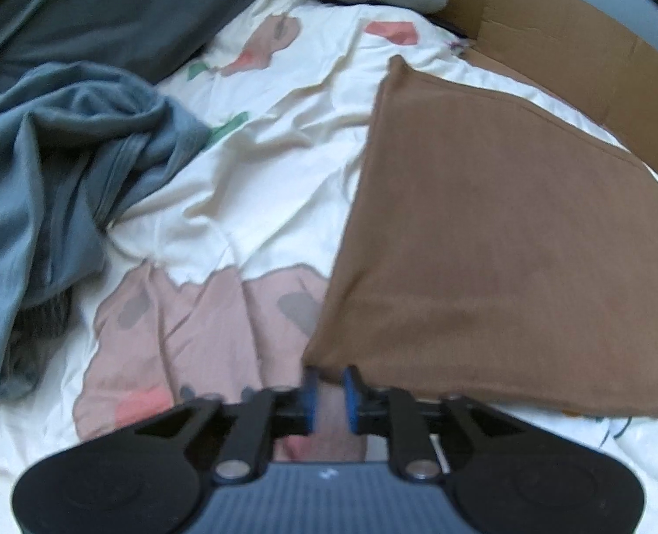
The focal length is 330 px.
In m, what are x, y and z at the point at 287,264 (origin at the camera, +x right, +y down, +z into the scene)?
(-0.026, -0.001, 0.201)

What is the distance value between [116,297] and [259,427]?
0.571 ft

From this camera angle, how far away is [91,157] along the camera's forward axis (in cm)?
19.0

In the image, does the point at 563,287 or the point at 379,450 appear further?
the point at 563,287

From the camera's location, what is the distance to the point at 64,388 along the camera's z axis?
14.4 centimetres

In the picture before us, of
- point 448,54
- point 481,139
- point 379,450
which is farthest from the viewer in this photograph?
point 448,54

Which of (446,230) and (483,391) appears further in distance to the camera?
(446,230)

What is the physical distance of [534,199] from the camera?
224 millimetres

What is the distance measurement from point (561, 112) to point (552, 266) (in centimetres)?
31.8

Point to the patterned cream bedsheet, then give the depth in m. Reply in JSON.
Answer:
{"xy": [243, 186], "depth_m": 0.231}

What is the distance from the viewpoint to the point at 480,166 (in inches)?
9.30

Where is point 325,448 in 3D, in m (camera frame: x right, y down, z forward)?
(-0.002, 0.090, 0.142)

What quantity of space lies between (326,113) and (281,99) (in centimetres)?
4.4

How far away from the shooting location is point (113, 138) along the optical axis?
0.20 m

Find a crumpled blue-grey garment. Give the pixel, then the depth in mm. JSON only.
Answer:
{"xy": [69, 186], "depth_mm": 167}

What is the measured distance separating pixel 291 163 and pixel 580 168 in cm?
29.5

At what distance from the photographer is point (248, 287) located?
0.19 metres

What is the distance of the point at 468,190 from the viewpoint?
8.68 inches

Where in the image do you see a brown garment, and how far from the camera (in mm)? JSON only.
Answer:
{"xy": [506, 251], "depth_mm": 197}

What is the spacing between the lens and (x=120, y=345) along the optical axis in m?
0.17
